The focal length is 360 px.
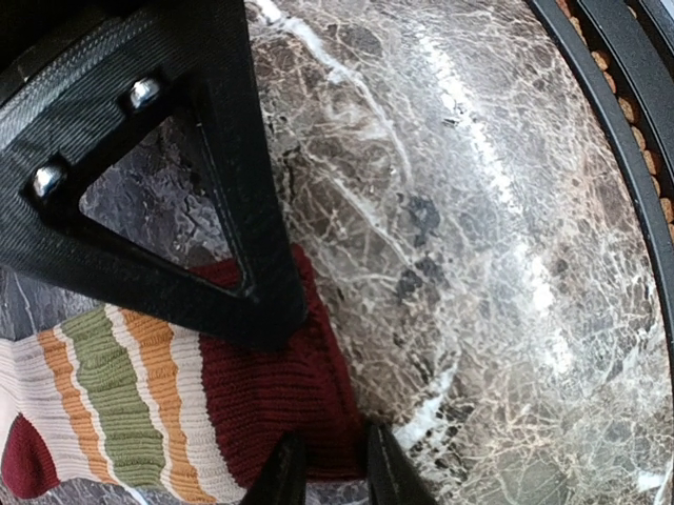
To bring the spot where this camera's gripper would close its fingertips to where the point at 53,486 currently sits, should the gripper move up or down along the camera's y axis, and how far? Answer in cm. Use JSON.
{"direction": "down", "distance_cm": 6.9}

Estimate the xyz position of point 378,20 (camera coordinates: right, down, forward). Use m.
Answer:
(0.015, -0.071, 0.093)

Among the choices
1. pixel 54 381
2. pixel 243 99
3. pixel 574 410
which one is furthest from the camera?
pixel 54 381

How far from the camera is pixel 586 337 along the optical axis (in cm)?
8.1

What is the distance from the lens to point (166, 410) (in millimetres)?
103

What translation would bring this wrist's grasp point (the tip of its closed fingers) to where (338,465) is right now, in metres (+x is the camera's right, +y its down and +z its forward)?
(0.000, 0.005, -0.003)

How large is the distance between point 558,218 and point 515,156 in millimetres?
20

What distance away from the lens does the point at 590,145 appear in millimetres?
80

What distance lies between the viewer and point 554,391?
0.083 meters

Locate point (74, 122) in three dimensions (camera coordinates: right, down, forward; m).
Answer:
(-0.039, -0.020, 0.043)

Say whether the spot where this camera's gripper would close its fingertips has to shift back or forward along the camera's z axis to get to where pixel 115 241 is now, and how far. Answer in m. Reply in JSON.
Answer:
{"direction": "back", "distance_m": 0.034}

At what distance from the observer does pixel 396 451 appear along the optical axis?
0.077 m

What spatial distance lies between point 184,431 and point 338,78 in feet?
0.388

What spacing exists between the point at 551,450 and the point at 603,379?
0.026 metres

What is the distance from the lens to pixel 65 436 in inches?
4.67

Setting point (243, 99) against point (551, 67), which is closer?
point (243, 99)

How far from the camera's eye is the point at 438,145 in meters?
0.090

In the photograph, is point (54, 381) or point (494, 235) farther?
point (54, 381)

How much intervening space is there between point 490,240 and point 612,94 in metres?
0.063

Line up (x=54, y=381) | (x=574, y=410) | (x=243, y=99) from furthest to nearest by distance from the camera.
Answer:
(x=54, y=381), (x=574, y=410), (x=243, y=99)

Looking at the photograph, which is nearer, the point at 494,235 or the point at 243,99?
the point at 243,99

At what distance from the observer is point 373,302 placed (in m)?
0.095

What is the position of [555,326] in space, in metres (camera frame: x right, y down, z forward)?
(0.061, 0.020, 0.083)

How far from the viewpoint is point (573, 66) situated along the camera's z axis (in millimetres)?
80

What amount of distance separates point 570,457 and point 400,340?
0.068 meters

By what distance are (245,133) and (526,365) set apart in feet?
0.294

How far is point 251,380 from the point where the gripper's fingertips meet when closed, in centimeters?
3.1
